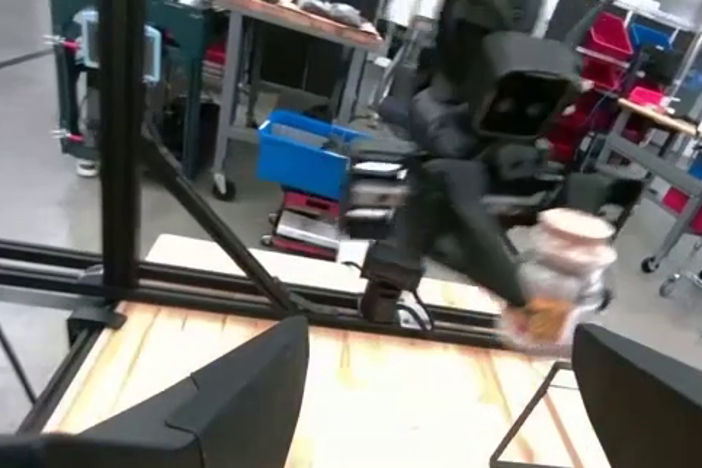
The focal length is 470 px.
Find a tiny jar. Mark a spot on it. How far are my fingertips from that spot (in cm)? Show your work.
Where the fingertips would meet: at (444, 342), depth ≈ 10.9 cm
Tiny jar: at (566, 259), depth ≈ 19.2 cm
Ahead = object depth − fingertip depth = 19.2 − 10.9 = 8.3 cm
Right of the fingertips ≈ 5.8 cm
Down from the fingertips ≈ -2.0 cm
Straight-line distance = √(ahead² + right² + down²) = √(8.3² + 5.8² + (-2.0)²) = 10.3 cm
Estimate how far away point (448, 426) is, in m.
0.612
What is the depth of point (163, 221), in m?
2.083
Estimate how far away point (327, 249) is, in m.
2.310
